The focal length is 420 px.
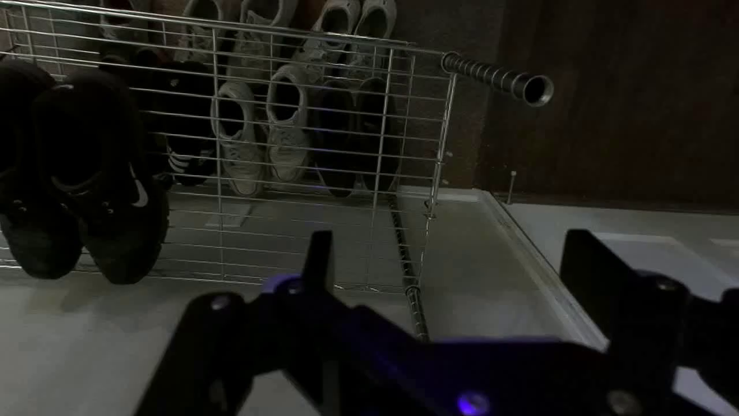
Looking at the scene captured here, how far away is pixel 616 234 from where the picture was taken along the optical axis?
1.168 metres

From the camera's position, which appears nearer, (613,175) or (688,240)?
(688,240)

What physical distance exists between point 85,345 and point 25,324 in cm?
11.9

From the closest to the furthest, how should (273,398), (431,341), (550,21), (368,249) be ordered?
(273,398) < (431,341) < (368,249) < (550,21)

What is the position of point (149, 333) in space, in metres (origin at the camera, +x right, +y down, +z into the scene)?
(-0.339, 0.189, 0.645)

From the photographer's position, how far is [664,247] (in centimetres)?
112.3

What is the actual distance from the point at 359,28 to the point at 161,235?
66.8 centimetres

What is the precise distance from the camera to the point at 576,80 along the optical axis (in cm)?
119.3

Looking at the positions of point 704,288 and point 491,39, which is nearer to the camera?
point 704,288

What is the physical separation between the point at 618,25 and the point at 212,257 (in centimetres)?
117.1

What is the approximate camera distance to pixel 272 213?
105.4cm

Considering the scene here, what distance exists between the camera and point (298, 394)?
56.0 cm

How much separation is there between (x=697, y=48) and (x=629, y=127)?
0.254 m

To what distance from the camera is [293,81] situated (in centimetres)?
92.4

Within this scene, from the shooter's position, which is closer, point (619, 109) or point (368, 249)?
point (368, 249)

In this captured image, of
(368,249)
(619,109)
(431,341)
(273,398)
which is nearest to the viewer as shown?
(273,398)

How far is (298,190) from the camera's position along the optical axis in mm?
1155

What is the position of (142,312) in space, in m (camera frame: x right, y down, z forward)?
(-0.373, 0.167, 0.688)

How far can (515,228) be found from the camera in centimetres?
112.4

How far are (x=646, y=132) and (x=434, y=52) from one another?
38.74 inches

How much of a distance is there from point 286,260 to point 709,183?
4.443 feet

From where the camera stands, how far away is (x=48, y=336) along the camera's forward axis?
628 millimetres

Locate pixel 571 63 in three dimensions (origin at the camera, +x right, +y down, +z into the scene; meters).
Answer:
(0.553, -0.403, 1.172)
